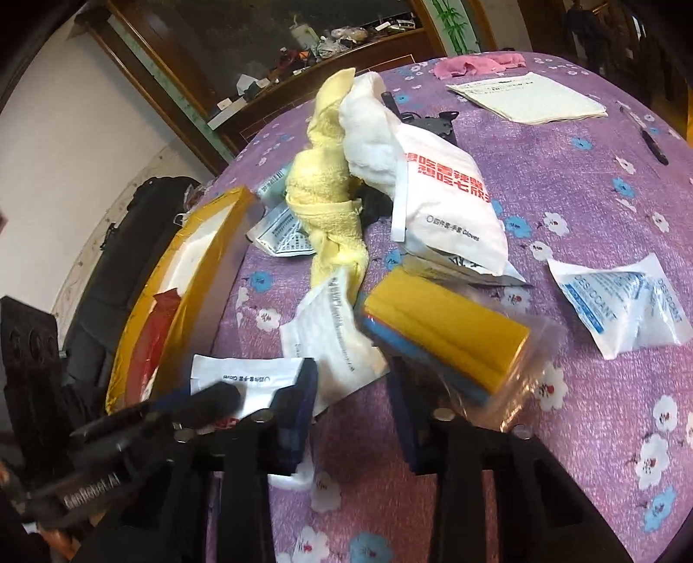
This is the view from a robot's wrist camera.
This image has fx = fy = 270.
Estimate how far the spot at pixel (x=125, y=252) lies from the spot at pixel (x=468, y=138) in the physical scene. Answer: 135.3 cm.
200 cm — is the spot at pixel (x=125, y=252) closer than that to the camera? Answer yes or no. Answer: Yes.
From where the camera sits, does the spot at pixel (x=194, y=370) lie nearer than the spot at pixel (x=468, y=138)? Answer yes or no. Answer: Yes.
how far away is the spot at pixel (x=394, y=523) from the camera in this shot Answer: 8.8 cm.
Guess how far the spot at pixel (x=367, y=119) is from the lens. Answer: 12.1 cm.
